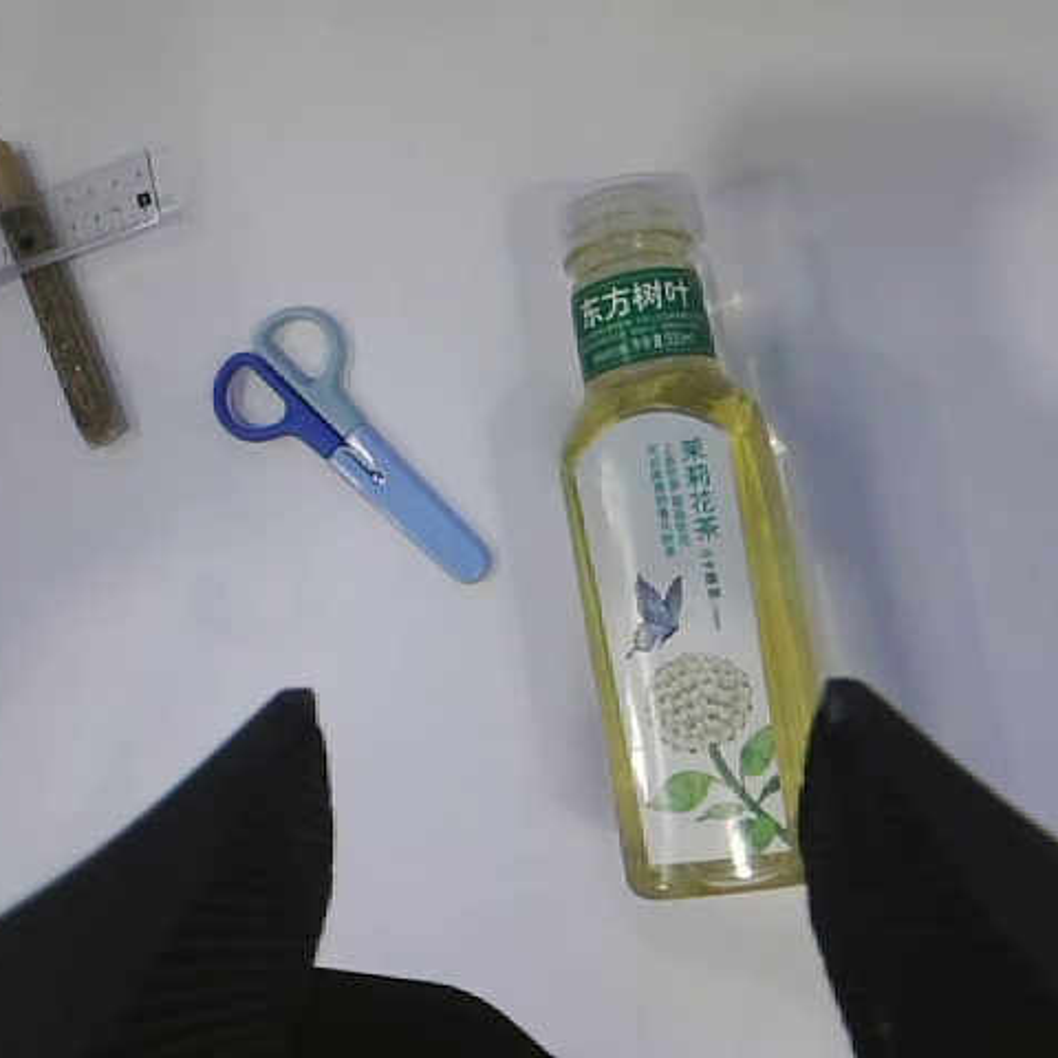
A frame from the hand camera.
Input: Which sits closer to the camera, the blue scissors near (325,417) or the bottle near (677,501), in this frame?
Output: bottle
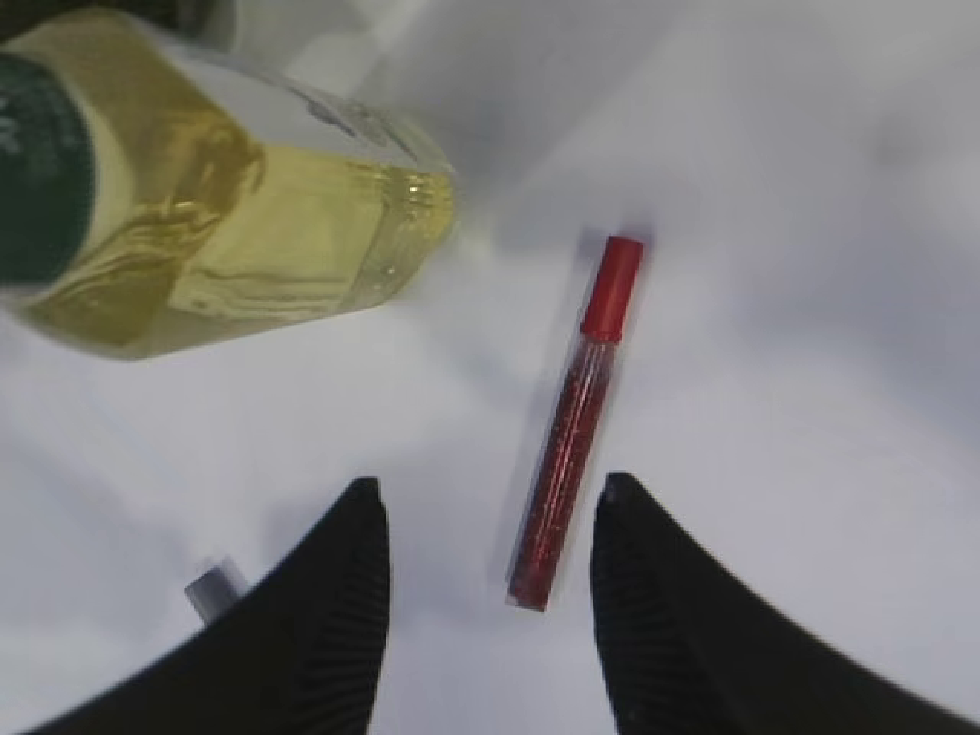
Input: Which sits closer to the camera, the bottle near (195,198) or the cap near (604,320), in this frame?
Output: bottle
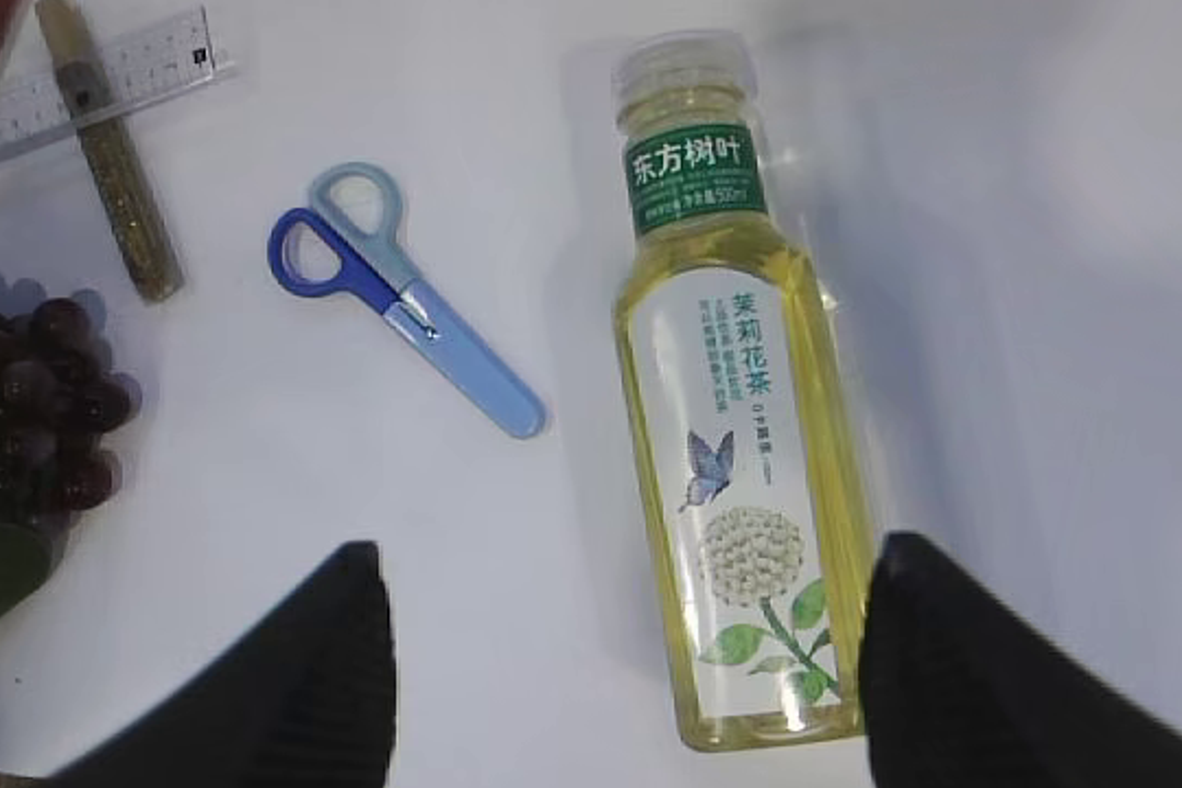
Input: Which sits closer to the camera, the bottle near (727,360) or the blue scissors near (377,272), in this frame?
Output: bottle
